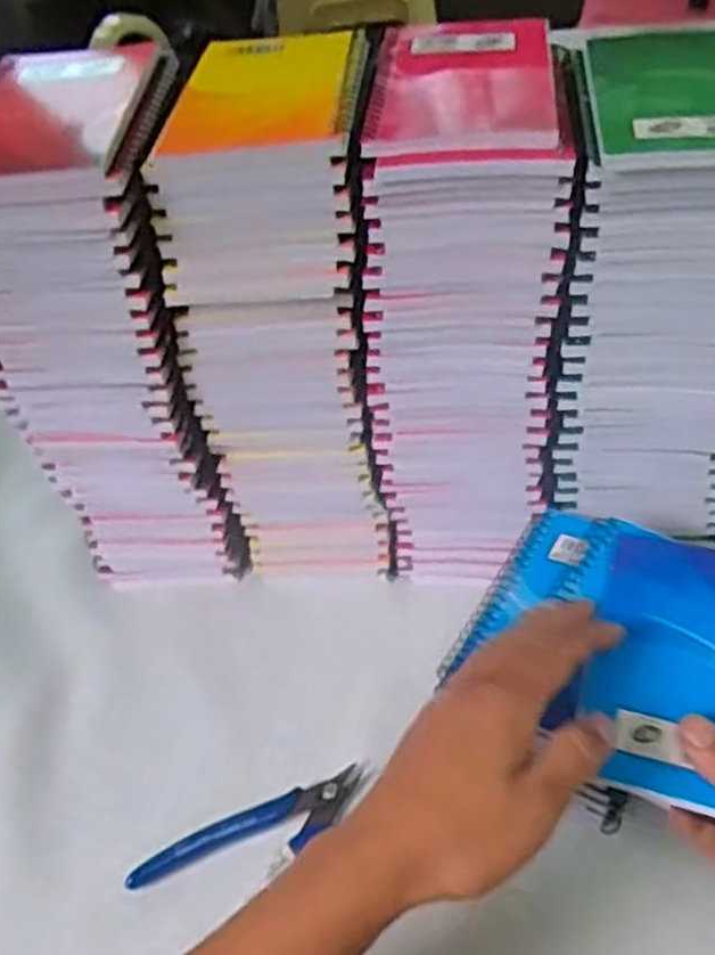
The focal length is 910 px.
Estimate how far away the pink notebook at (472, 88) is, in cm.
41.5
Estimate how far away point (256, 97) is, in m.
0.42
